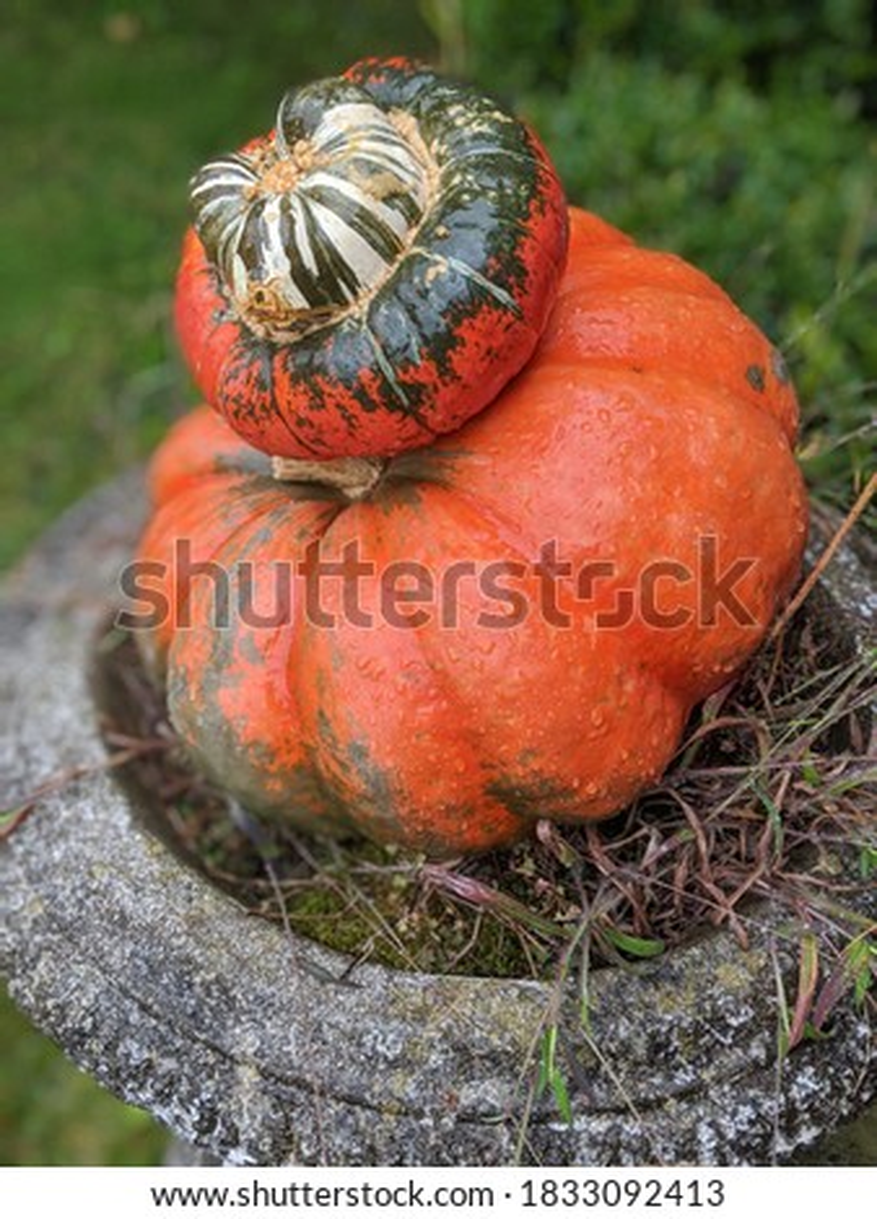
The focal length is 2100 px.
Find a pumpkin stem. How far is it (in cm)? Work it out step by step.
Position in the image: (333, 473)
Edges: (273, 468), (380, 475)
Size in the image = √((380 - 273)² + (475 - 468)²) = 107 px
Physical size ≈ 4.6 cm
Depth = focal length · physical size / size in the image = 2100 · 4.6 / 107 = 90.3 cm
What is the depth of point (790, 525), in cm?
87.4
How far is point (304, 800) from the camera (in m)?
0.921
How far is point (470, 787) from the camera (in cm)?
86.3
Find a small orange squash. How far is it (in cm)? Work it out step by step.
Position in the image: (369, 263)
Edges: (229, 418), (504, 112)
Size in the image = √((504 - 229)² + (418 - 112)²) = 411 px
Physical size ≈ 16.5 cm
Depth = focal length · physical size / size in the image = 2100 · 16.5 / 411 = 84.3 cm
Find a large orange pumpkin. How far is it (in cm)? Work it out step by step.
Position in the image: (489, 574)
Edges: (193, 750), (795, 403)
Size in the image = √((795 - 193)² + (750 - 403)²) = 695 px
Physical size ≈ 28.5 cm
Depth = focal length · physical size / size in the image = 2100 · 28.5 / 695 = 86.1 cm
